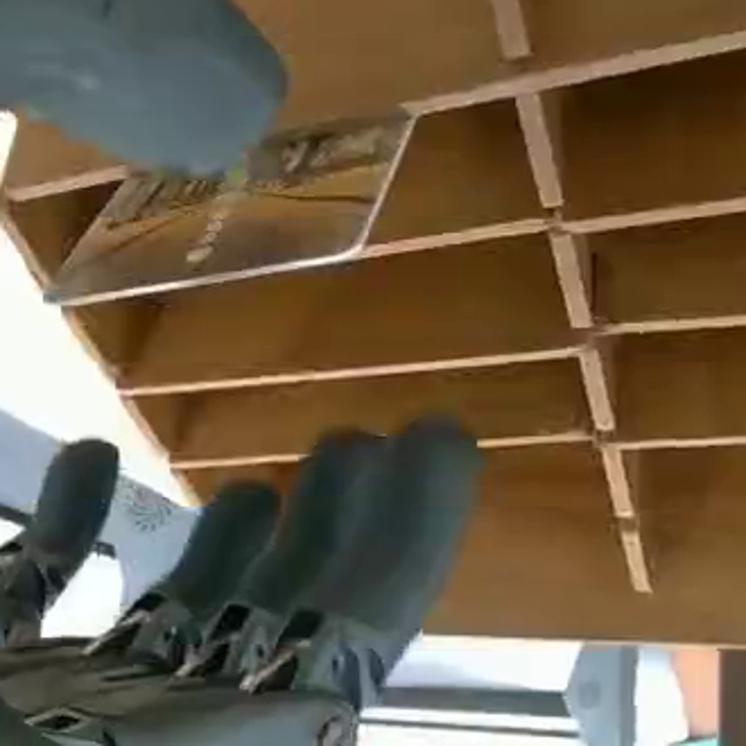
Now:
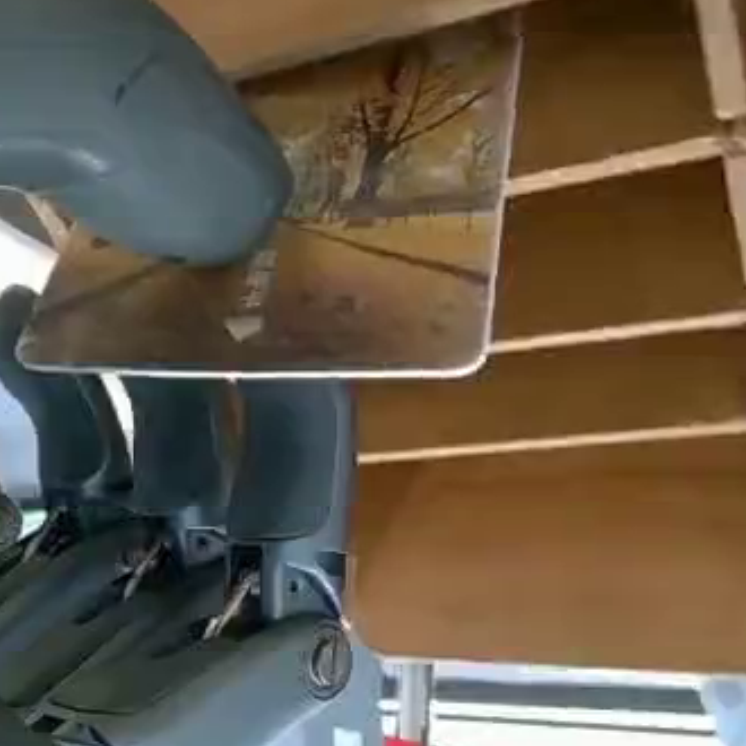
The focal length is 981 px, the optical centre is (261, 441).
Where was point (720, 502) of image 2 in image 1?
[562, 499]
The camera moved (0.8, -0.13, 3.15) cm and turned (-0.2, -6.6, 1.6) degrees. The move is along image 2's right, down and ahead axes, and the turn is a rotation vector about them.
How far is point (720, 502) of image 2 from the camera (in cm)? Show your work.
In image 1: (562, 499)
Lens distortion: small
Without the rotation = (562, 499) rotated by (0.2, 6.6, -1.6) degrees = (692, 488)
Disparity in x = 692 - 720 = -28 px
Pixels from centre = 692 - 261 = 431 px
Depth = (focal length · move right - pixels from centre · move ahead) / disparity = (981 · 0.8 - 431 · 3.15) / (-28) = (784.8 - 1357.65) / (-28) = -572.85 / (-28) = 20.5 cm
